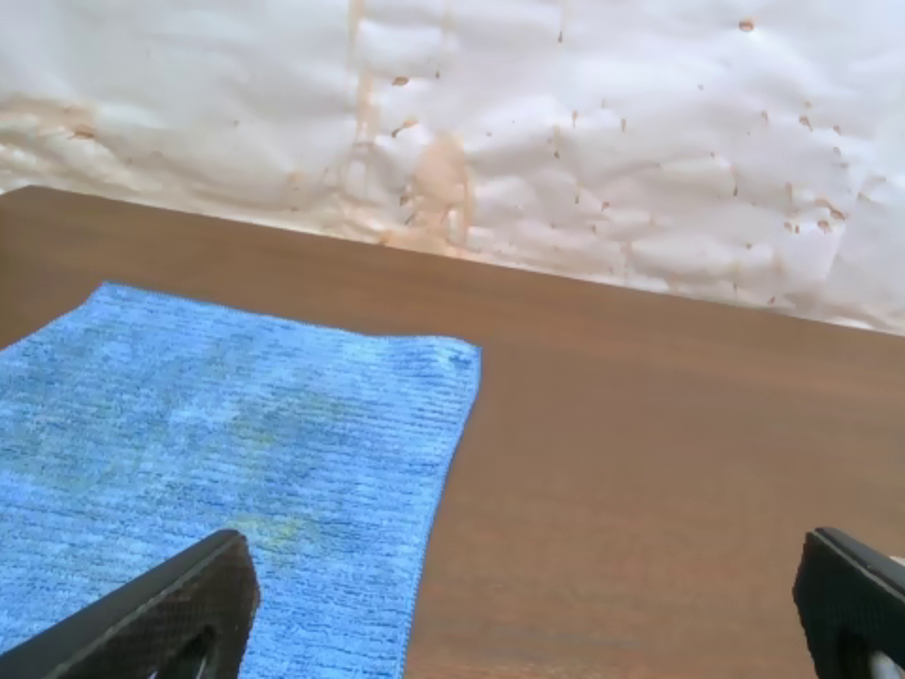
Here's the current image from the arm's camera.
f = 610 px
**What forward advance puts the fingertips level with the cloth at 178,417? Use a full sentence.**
The axial distance from the jaws to the cloth at 178,417 is 8.6 in.

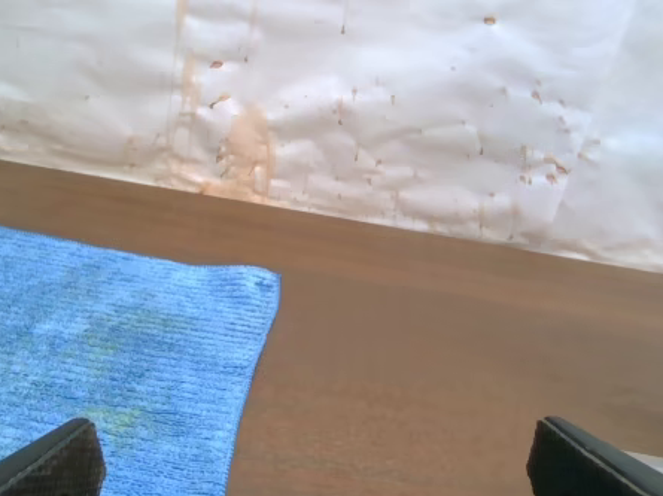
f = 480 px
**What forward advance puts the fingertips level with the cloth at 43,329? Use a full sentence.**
The axial distance from the jaws to the cloth at 43,329 is 8.6 in.

